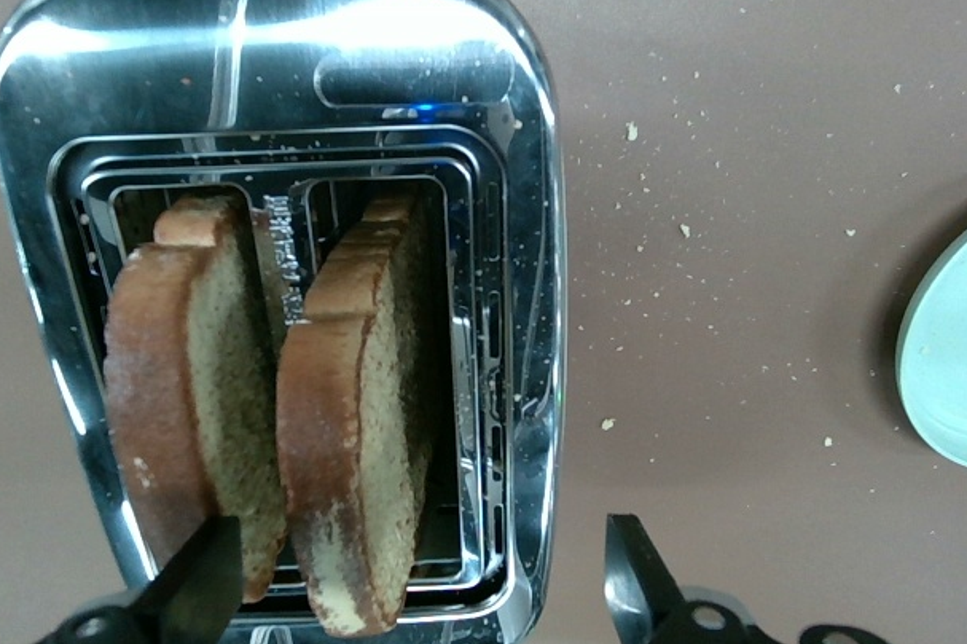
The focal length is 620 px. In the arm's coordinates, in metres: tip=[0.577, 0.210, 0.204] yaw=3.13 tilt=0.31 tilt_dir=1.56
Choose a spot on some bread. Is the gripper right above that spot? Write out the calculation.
Bread: pixel (357, 413)
Where the gripper would land: (431, 438)
Offset right in the image ≈ -0.013 m
Offset up in the image ≈ 0.042 m
Image right, in the arm's axes = (cos(yaw), sin(yaw)) = (cos(3.13), sin(3.13)) = (-1.000, 0.012)
Image up, in the arm's axes = (-sin(yaw), cos(yaw)) = (-0.012, -1.000)
Move = offset right · image right + offset up · image up = -0.013 · (-1.000, 0.012) + 0.042 · (-0.012, -1.000) = (0.012, -0.042) m
Target = tip + move = (0.577, 0.210) + (0.012, -0.042) = (0.589, 0.168) m
Distance to move = √(0.012² + (-0.042)²) = 0.044 m
Lined up (within 0.02 m)? 0.044 ≥ 0.02, so no
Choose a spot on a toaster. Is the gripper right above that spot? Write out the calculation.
Toaster: pixel (290, 75)
Where the gripper would land: (431, 438)
Offset right in the image ≈ -0.030 m
Offset up in the image ≈ 0.113 m
Image right, in the arm's axes = (cos(yaw), sin(yaw)) = (cos(3.13), sin(3.13)) = (-1.000, 0.012)
Image up, in the arm's axes = (-sin(yaw), cos(yaw)) = (-0.012, -1.000)
Move = offset right · image right + offset up · image up = -0.030 · (-1.000, 0.012) + 0.113 · (-0.012, -1.000) = (0.029, -0.113) m
Target = tip + move = (0.577, 0.210) + (0.029, -0.113) = (0.606, 0.097) m
Distance to move = √(0.029² + (-0.113)²) = 0.117 m
Lined up (within 0.02 m)? 0.117 ≥ 0.02, so no
